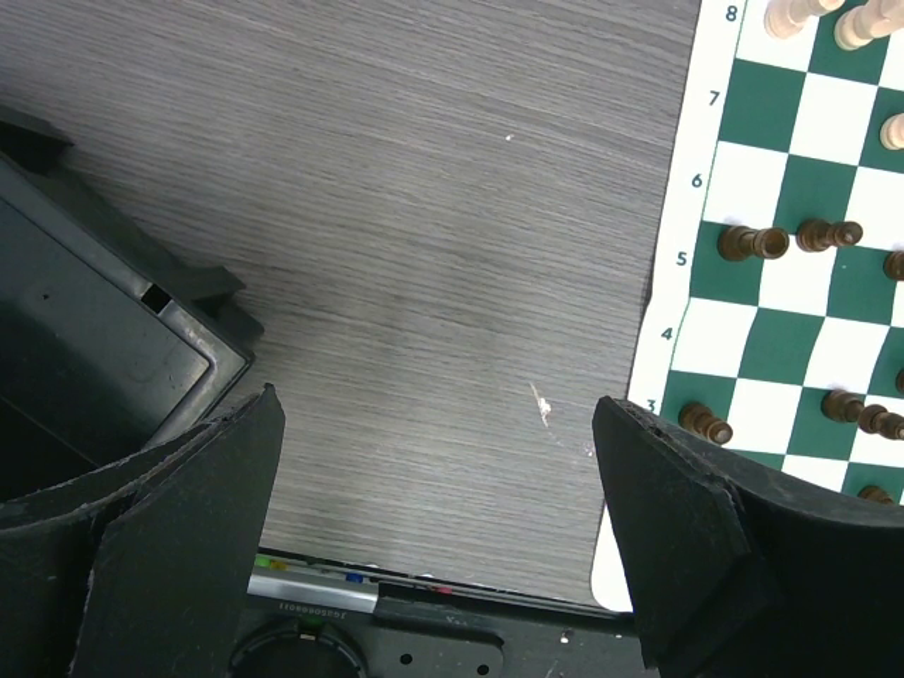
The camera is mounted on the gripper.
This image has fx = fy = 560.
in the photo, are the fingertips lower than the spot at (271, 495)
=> No
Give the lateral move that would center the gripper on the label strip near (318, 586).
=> Left: 2.5 in
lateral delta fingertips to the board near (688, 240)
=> Right: 4.6 in
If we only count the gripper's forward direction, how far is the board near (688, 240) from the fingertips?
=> 4.8 in
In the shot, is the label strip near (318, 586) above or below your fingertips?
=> Below
